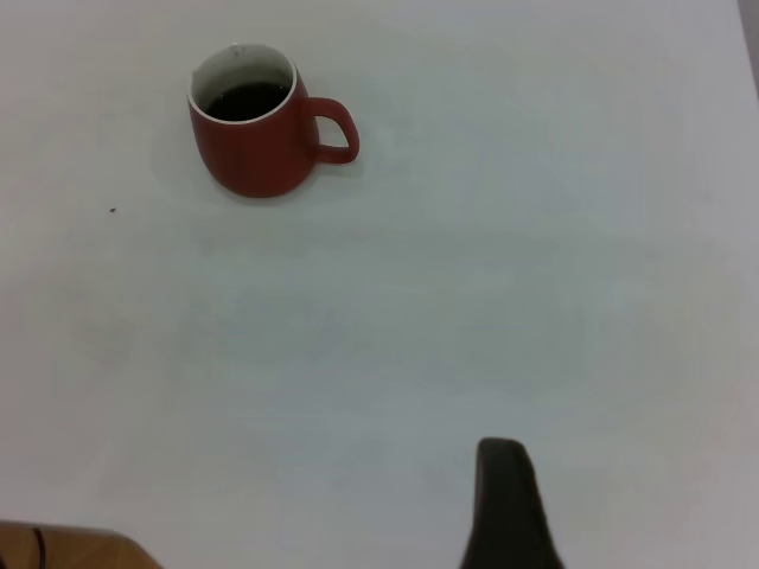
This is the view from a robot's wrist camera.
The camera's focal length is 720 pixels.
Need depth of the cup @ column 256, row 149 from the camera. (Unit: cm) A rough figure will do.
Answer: 52 cm
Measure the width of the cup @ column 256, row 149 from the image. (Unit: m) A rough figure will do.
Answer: 0.09 m
